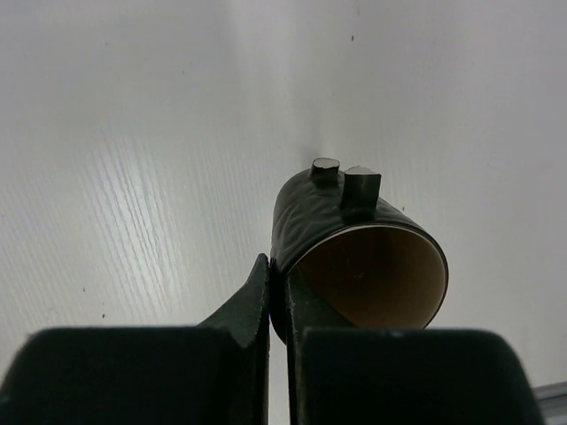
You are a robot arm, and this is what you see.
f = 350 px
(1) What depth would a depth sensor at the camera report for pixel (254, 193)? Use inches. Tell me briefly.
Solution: The distance from the camera to pixel (254, 193) is 10.1 inches.
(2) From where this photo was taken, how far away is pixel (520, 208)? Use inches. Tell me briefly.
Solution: The z-distance from the camera to pixel (520, 208) is 11.1 inches.
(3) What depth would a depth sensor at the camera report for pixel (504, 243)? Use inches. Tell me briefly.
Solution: The camera sees pixel (504, 243) at a depth of 11.3 inches.
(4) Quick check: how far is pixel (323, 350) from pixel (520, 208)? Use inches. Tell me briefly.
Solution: Straight-line distance, pixel (323, 350) to pixel (520, 208): 12.3 inches.
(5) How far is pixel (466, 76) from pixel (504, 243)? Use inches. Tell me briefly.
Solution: The vector from pixel (466, 76) to pixel (504, 243) has a length of 5.5 inches.
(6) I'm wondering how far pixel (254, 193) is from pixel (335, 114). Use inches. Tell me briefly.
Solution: A string stretched from pixel (335, 114) to pixel (254, 193) would measure 3.2 inches.
